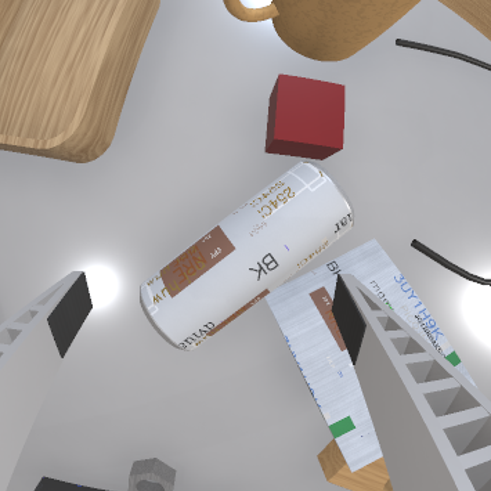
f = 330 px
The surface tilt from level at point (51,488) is 90°.
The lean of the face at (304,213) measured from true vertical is 85°.
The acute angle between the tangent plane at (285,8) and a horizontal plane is 85°.
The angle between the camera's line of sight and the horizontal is 84°.
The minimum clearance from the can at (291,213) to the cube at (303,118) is 0.8 cm.
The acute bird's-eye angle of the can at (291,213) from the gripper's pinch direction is 38°.
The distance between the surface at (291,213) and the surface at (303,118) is 5.9 cm.
